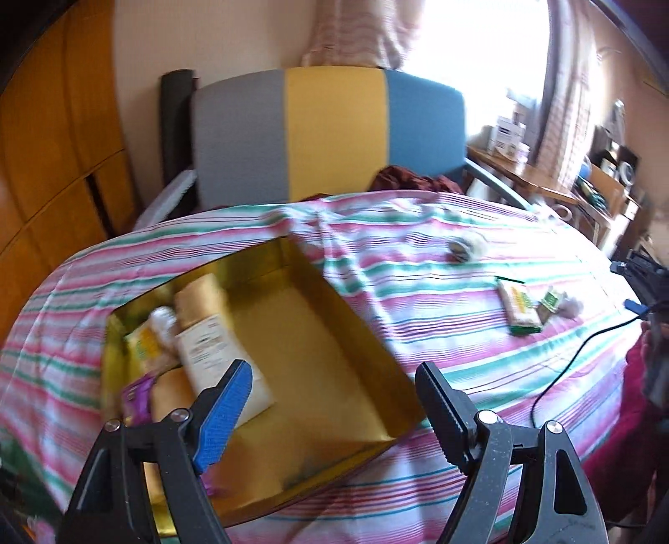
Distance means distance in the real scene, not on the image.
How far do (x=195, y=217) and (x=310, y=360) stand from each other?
38.7cm

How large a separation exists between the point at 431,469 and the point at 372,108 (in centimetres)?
103.0

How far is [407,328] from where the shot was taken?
0.952ft

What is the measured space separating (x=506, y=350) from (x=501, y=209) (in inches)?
18.45

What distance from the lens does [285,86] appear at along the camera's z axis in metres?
0.700

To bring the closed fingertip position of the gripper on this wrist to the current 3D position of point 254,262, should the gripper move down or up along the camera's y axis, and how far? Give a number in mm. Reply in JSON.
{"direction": "up", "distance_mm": 75}

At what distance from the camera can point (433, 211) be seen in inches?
17.96

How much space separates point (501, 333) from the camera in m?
0.285

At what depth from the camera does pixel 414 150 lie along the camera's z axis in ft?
2.842

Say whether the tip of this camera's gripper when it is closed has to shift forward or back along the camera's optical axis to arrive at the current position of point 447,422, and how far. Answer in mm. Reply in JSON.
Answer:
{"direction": "back", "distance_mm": 56}

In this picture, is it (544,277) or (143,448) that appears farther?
(544,277)

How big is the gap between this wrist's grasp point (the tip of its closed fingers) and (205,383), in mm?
123

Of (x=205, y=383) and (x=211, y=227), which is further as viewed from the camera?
(x=211, y=227)

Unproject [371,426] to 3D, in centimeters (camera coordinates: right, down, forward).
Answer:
(3.6, 12.3, 21.3)

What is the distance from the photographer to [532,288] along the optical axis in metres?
0.355

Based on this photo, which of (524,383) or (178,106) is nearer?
(524,383)

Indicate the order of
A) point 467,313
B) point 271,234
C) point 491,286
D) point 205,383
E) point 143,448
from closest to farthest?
point 143,448
point 205,383
point 467,313
point 491,286
point 271,234

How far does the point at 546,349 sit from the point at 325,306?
1.049ft

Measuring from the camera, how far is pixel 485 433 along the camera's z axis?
0.062m

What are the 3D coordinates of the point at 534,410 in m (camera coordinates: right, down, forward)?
(0.231, 0.135, 0.203)

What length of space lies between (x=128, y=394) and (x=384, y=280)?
34.5 cm

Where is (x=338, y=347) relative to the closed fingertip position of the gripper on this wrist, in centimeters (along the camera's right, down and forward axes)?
(0.6, 2.5, 14.3)

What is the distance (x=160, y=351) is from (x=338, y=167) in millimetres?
868

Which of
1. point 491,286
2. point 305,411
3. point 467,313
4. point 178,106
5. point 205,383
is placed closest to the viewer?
point 205,383

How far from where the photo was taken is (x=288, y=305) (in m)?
0.316

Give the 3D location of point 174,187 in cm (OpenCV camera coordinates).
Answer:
(-53.2, -35.5, 69.7)

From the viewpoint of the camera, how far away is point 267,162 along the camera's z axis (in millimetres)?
845
